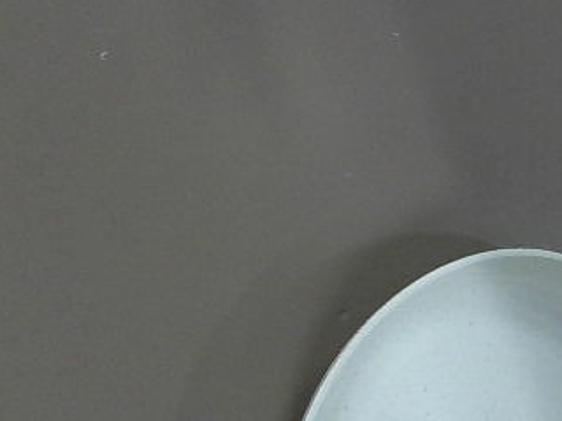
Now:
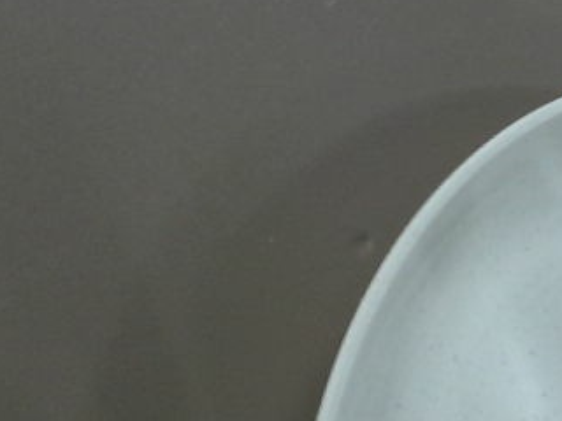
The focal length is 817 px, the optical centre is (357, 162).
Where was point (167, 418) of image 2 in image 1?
[222, 397]
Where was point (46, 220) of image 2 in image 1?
[178, 284]
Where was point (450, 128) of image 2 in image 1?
[401, 253]
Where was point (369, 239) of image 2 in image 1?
[344, 313]
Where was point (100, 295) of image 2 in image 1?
[199, 327]
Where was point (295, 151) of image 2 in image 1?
[312, 259]
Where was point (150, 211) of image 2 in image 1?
[230, 284]
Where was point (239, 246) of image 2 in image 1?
[274, 309]
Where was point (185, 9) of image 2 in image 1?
[266, 173]
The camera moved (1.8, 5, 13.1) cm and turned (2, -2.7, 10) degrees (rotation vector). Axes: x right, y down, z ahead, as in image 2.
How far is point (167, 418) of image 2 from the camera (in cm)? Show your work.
Same point in image 1: (222, 397)
Lens distortion: small
With the camera's turn undone = (222, 397) rotated by (-2, 2.7, -10) degrees = (305, 443)
Parallax in x = 305 - 167 = 138 px
Pixels from centre = 305 - 357 = -52 px
Depth = (focal length · move right - pixels from centre · move ahead) / parallax = (817 · 1.8 - (-52) · 13.1) / 138 = (1470.6 - (-681.2)) / 138 = 2151.8 / 138 = 15.6 cm
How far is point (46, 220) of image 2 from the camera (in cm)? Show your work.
Same point in image 1: (178, 284)
Lens distortion: small
With the camera's turn undone = (178, 284) rotated by (-2, 2.7, -10) degrees = (243, 338)
Parallax in x = 243 - 46 = 197 px
Pixels from centre = 243 - 357 = -114 px
Depth = (focal length · move right - pixels from centre · move ahead) / parallax = (817 · 1.8 - (-114) · 13.1) / 197 = (1470.6 - (-1493.4)) / 197 = 2964 / 197 = 15.0 cm
